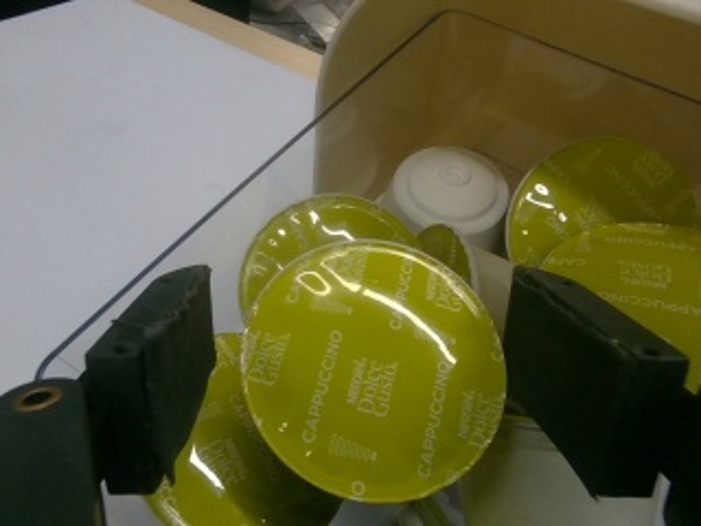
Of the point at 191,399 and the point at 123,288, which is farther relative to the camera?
the point at 123,288

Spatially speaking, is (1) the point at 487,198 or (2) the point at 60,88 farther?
(2) the point at 60,88

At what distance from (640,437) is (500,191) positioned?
0.095 metres

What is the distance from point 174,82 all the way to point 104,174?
5.52 inches

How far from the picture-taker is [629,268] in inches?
4.59

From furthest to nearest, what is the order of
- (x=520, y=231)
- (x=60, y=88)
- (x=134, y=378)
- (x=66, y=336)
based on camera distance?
1. (x=60, y=88)
2. (x=66, y=336)
3. (x=520, y=231)
4. (x=134, y=378)

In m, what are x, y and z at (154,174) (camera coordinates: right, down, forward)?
(-0.146, -0.066, 0.344)

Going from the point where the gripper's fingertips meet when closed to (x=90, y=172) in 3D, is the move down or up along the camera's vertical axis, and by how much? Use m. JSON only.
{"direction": "up", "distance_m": 0.073}

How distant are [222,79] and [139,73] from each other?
0.078 meters

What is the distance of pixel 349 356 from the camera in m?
0.078

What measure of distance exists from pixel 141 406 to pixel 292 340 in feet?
0.083

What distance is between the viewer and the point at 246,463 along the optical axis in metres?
0.092

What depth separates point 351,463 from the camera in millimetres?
82

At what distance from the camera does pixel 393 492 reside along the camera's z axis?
3.33 inches

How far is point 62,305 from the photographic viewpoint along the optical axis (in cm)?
26.0

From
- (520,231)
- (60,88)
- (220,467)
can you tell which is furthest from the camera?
(60,88)

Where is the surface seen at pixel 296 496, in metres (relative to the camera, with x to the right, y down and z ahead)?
(-0.010, 0.045, 0.090)

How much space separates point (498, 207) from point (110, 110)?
362mm

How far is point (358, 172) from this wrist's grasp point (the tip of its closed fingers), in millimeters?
61

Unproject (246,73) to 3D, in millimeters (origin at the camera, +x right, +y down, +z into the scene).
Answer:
(-102, -185, 458)

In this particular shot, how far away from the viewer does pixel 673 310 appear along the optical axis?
4.27 inches

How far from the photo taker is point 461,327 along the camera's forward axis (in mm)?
81

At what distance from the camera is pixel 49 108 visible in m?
0.377

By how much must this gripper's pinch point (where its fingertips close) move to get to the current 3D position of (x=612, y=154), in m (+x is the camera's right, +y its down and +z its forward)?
(0.074, -0.038, 0.029)

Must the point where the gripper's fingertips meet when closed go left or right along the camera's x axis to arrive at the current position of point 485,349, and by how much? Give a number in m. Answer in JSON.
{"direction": "right", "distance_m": 0.022}

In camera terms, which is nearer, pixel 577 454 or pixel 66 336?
pixel 577 454

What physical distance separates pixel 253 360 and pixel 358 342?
0.018 metres
